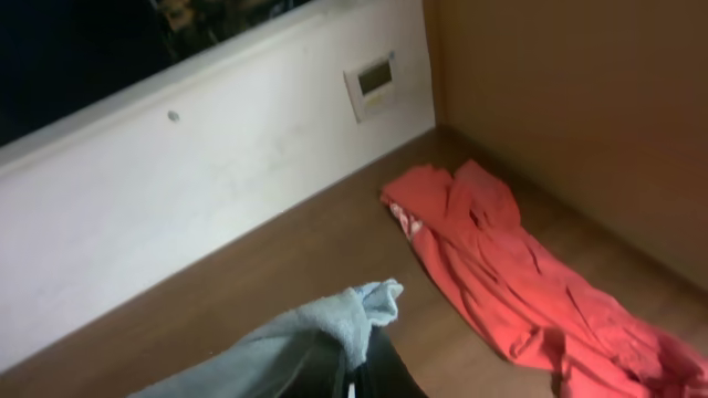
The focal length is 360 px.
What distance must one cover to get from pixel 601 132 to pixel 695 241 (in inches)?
8.06

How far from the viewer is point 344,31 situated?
71.0 centimetres

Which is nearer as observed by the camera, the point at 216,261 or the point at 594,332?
the point at 594,332

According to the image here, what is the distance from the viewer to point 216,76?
2.113 ft

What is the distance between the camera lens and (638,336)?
50.6 cm

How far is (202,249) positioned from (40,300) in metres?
0.32

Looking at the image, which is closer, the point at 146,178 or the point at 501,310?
the point at 501,310

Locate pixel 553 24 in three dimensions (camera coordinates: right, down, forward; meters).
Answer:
(0.313, -0.267, 0.548)

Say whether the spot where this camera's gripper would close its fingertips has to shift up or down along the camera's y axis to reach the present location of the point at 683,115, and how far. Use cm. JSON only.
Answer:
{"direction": "up", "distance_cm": 14.0}

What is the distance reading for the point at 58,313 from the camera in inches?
29.76

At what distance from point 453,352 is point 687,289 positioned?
0.37 m

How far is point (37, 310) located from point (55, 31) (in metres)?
0.56

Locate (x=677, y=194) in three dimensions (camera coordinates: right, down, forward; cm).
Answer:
(46.9, -0.5, 51.0)

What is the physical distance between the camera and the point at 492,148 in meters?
0.84

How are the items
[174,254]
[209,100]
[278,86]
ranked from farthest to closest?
[174,254] → [278,86] → [209,100]

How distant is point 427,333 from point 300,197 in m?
0.45

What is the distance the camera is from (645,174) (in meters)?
0.54

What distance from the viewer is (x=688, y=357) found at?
46.3cm

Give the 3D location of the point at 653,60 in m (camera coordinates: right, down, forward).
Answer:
(0.386, -0.176, 0.454)

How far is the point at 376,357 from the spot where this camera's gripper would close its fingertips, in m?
0.03

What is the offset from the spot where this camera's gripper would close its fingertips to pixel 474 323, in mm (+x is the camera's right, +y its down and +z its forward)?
(203, 172, 494)

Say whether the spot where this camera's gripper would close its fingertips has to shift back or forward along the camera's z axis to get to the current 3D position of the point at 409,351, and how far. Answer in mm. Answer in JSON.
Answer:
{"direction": "forward", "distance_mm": 495}

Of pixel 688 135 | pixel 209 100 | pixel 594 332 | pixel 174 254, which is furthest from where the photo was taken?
pixel 174 254

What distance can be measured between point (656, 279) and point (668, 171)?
0.18 metres

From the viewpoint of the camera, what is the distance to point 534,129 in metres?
0.69

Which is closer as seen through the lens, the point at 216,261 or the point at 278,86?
the point at 278,86

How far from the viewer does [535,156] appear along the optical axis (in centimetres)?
72.4
